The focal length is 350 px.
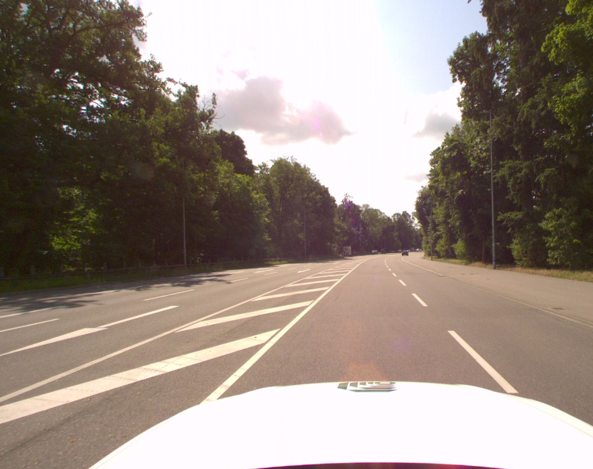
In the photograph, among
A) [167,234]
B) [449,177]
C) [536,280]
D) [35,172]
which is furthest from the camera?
[167,234]

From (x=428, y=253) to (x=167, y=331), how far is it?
6849 cm

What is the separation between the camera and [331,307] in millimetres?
9471

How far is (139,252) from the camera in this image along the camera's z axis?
1477 inches

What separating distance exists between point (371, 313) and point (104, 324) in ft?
19.0

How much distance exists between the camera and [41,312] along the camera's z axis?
10.4 metres

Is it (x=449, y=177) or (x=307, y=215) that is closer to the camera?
(x=449, y=177)

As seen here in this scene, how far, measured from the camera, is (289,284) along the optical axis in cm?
1641

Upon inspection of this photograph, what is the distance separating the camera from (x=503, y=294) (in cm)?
1100

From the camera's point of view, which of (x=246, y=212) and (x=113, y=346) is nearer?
(x=113, y=346)

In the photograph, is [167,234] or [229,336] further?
[167,234]

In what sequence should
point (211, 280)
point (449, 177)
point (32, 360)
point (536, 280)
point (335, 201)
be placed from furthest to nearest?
point (335, 201), point (449, 177), point (211, 280), point (536, 280), point (32, 360)

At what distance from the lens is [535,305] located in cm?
869

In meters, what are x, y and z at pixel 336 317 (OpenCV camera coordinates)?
(0.96, 1.90, 8.06)

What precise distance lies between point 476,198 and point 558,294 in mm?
23278

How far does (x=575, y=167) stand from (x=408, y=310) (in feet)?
56.2

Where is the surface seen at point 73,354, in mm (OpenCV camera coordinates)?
(-3214, 1774, 5918)

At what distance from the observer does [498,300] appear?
9.82 meters

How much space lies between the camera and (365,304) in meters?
9.88

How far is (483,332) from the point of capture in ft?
19.3

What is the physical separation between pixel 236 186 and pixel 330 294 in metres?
34.8

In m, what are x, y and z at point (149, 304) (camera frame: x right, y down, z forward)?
(-4.01, 1.98, 10.97)

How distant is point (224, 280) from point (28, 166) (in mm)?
15813
